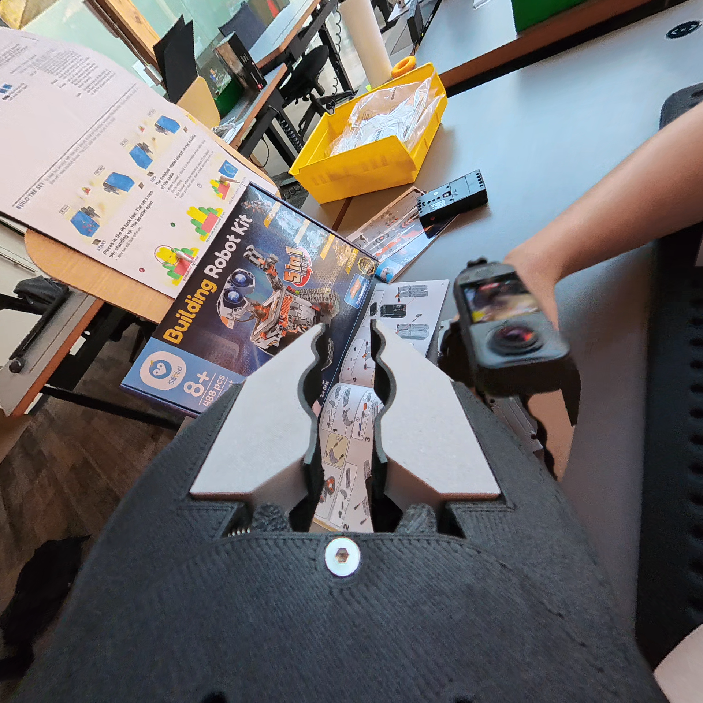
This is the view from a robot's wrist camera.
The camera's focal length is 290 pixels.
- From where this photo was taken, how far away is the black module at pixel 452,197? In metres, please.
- The black module at pixel 452,197 sits about 0.472 metres away.
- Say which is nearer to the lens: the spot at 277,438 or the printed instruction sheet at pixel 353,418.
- Closer: the spot at 277,438
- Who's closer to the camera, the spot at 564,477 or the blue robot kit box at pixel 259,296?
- The spot at 564,477 sits closer.
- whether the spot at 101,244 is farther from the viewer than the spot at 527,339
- Yes.
